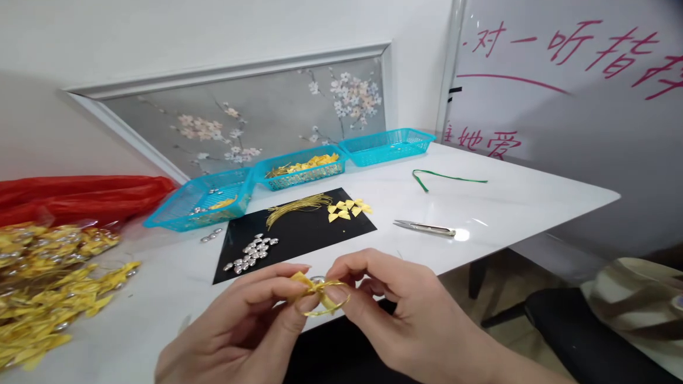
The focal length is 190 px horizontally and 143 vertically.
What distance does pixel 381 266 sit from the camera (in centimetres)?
11.7

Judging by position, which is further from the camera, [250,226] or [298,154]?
[298,154]

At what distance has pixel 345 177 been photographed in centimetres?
56.4

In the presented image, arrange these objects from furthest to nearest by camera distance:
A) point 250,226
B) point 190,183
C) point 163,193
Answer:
point 190,183, point 163,193, point 250,226

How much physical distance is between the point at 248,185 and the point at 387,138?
20.76 inches

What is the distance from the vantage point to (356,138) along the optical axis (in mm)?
691

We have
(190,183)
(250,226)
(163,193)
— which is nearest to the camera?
(250,226)

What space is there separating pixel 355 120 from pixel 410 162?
0.930 feet

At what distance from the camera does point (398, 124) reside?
724mm

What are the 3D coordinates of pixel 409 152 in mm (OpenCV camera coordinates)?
(218, -167, 594)

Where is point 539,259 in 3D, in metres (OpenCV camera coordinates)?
(0.684, 0.310, 0.599)

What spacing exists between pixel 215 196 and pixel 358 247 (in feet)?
1.71

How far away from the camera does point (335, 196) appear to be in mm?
459

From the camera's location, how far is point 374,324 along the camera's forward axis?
0.354 ft

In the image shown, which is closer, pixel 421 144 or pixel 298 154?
pixel 421 144

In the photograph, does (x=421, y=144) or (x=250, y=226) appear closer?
(x=250, y=226)

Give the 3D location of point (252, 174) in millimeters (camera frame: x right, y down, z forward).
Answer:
(-254, -64, 551)

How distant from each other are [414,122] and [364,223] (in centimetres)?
63.3

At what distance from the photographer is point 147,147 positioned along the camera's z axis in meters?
0.54

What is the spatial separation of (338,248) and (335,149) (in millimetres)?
462

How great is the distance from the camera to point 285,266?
5.67 inches

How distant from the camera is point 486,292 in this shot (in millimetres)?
740

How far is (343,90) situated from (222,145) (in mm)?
428
